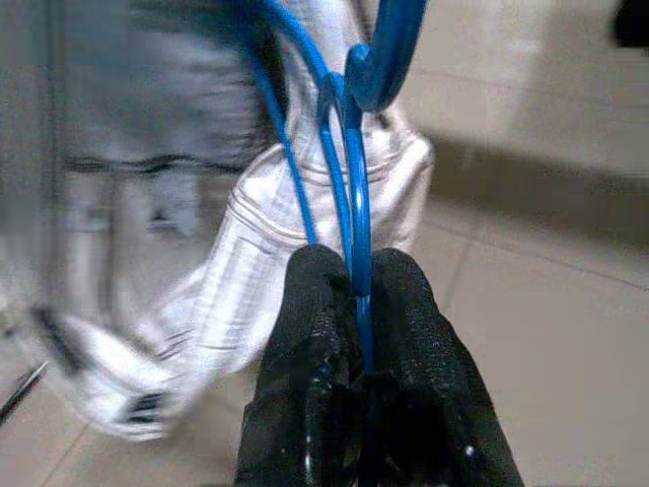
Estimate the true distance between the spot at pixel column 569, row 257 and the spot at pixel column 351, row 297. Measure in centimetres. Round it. 92 centimetres
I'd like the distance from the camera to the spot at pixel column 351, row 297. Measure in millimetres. 76 millimetres
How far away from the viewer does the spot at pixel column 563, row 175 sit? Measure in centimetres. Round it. 93 centimetres
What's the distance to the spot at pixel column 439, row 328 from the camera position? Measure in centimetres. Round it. 7 centimetres
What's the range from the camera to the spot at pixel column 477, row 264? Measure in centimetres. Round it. 86 centimetres
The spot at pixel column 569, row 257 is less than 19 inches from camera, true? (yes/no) no
